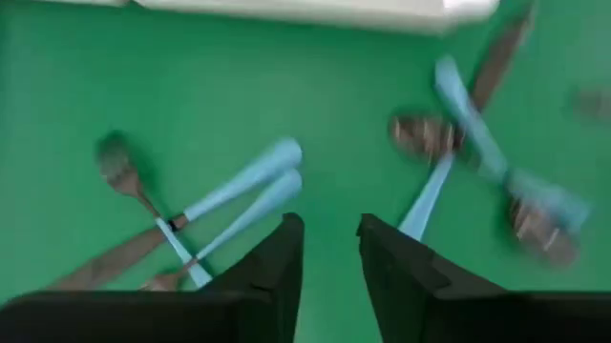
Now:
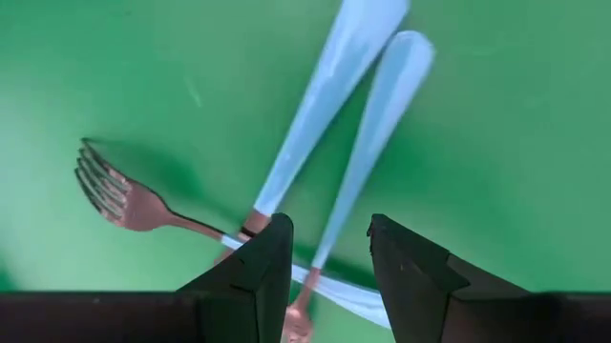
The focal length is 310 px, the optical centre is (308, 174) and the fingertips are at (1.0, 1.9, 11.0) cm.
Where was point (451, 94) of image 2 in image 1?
[302, 207]
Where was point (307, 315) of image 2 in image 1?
[176, 285]
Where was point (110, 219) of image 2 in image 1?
[102, 173]
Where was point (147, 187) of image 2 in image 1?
[137, 171]
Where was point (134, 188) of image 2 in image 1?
[129, 167]
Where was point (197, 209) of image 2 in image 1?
[152, 197]
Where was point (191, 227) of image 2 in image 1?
[145, 204]
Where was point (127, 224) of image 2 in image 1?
[112, 183]
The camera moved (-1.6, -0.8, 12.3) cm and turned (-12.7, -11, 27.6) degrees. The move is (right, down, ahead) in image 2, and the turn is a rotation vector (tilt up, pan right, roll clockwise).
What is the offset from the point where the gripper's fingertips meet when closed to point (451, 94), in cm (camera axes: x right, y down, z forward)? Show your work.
Match in image 1: (302, 207)
Lens distortion: small
With the camera's turn undone = (302, 207) rotated by (12.7, 11, -27.6) degrees = (360, 125)
Shift in x = 360 - 451 = -91 px
Pixels from centre = 360 - 308 = 52 px
Depth = (focal length · move right - pixels from centre · move ahead) / shift = (310 · (-1.6) - 52 · 12.3) / (-91) = (-496 - 639.6) / (-91) = -1135.6 / (-91) = 12.5 cm
Right of the camera = (x - centre x) · depth / focal length = (451 - 308) · 12.5 / 310 = 5.8 cm
Down from the camera = (y - centre y) · depth / focal length = (94 - 174) · 12.5 / 310 = -3.2 cm
Offset = (right, down, depth) - fingertips = (5.8, -3.2, 12.5) - (1.0, 1.9, 11.0) = (4.8, -5.1, 1.5) cm
Between the fingers? no
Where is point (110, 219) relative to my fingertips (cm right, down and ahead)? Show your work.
Match in image 1: (102, 173)
Lens distortion: small
With the camera's turn undone = (102, 173) rotated by (12.7, 11, -27.6) degrees = (183, 183)
Shift in x = 183 - 110 = 73 px
Pixels from centre = 183 - 308 = -125 px
Depth = (focal length · move right - pixels from centre · move ahead) / shift = (310 · (-1.6) - (-125) · 12.3) / 73 = (-496 - (-1537.5)) / 73 = 1041.5 / 73 = 14.3 cm
Right of the camera = (x - centre x) · depth / focal length = (110 - 308) · 14.3 / 310 = -9.1 cm
Down from the camera = (y - centre y) · depth / focal length = (219 - 174) · 14.3 / 310 = 2.1 cm
Offset = (right, down, depth) - fingertips = (-9.1, 2.1, 14.3) - (1.0, 1.9, 11.0) = (-10.1, 0.2, 3.3) cm
Between the fingers? no
